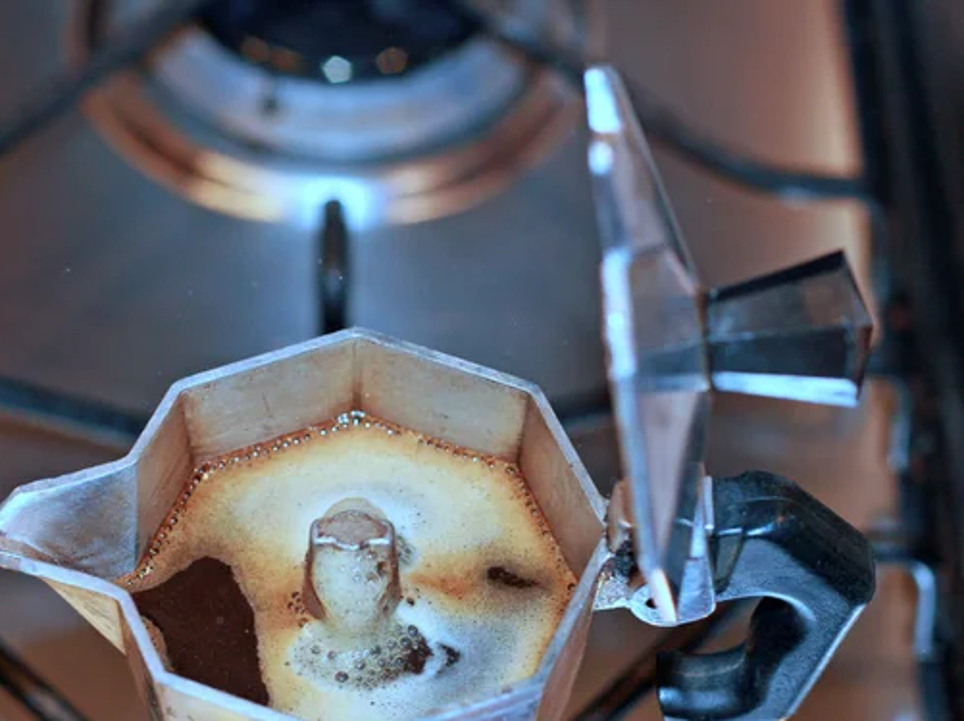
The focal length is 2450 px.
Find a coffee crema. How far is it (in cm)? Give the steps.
Position in the image: (428, 600)
Edge pixels: (120, 581), (574, 577)
Apparent size = √((574 − 120)² + (581 − 577)²) = 454 px
True size ≈ 7.6 cm
Depth = focal length × true size ÷ apparent size = 2450 × 7.6 ÷ 454 = 41.0 cm
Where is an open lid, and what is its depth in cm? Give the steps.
Position in the image: (693, 352)
Edge pixels: (608, 68), (712, 606)
Apparent size = √((712 − 608)² + (606 − 68)²) = 548 px
True size ≈ 8.2 cm
Depth = focal length × true size ÷ apparent size = 2450 × 8.2 ÷ 548 = 36.7 cm
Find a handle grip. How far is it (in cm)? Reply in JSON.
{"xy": [786, 616], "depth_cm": 41.8}
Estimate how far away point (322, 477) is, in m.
0.42
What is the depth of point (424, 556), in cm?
41.4
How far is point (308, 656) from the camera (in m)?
0.40
